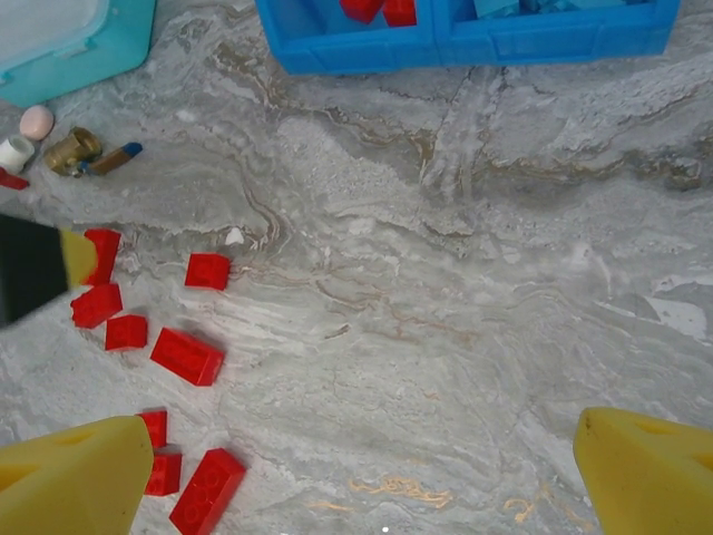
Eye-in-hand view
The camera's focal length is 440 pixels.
Query: Which of the two, the red lego near column 216, row 479 or the brass fitting, is further from the camera?
Result: brass fitting
Query: how wide would u say the brass fitting is
Report lengths in cm. Digits only.
Result: 3.3
Query: Work out how far the red lego near column 216, row 479 is from the brass fitting near column 80, row 145. Report lengths in cm. Digits only.
Result: 42.0
